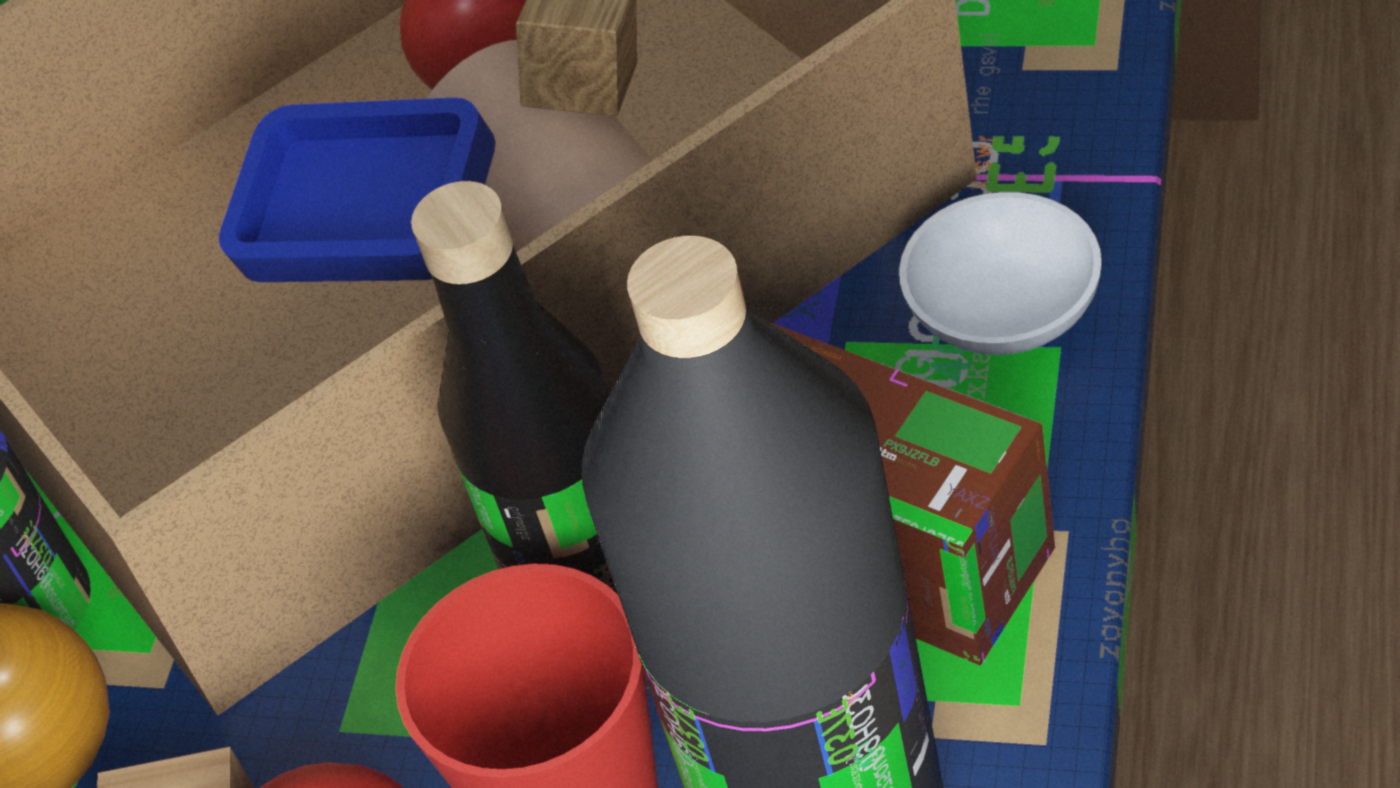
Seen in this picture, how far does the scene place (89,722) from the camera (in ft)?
3.14

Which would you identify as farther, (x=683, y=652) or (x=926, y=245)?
(x=926, y=245)

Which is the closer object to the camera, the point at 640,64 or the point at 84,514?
the point at 84,514

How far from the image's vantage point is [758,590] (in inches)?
28.25

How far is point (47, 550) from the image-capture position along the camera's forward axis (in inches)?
39.44

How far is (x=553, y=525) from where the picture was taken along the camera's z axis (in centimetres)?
90.5

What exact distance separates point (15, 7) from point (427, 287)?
8.58 inches

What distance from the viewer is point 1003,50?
1159 mm

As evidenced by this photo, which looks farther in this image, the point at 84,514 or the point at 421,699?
the point at 84,514

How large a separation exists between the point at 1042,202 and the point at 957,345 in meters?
0.08

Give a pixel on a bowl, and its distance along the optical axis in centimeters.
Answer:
(1000, 272), 106.9 centimeters

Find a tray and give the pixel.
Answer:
[348,187]

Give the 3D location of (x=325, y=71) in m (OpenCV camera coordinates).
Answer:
(-0.182, -0.157, 1.225)

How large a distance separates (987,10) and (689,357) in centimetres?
54.1

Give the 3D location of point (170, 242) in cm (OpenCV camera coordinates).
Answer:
(-24.5, -7.0, 116.8)

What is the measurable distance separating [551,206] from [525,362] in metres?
0.19

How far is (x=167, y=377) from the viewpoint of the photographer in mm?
1114

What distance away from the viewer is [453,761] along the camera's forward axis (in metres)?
0.84

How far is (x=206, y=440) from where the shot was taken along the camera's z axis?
42.79 inches
